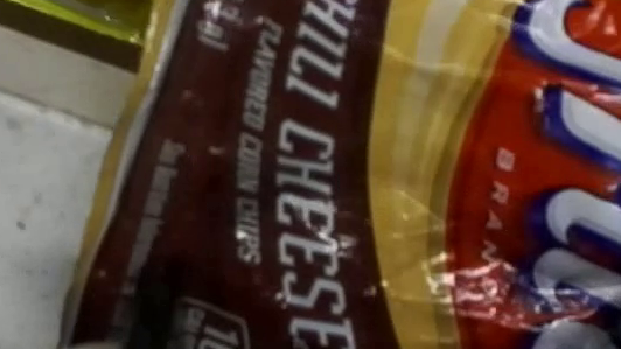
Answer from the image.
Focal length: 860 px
> So is the spot at pixel (309,25) further from the camera than 10 cm, would you say?
yes
> Tell me the distance from the viewpoint to the spot at pixel (386,201). Answer in centimeters. Just the number.
14.9
> How far away from the viewer does the spot at pixel (465,111) sit, in centimeters? Just the number.
14.7
> Quick one: depth of the spot at pixel (565,154), in centimeters? Just the number.
15.0
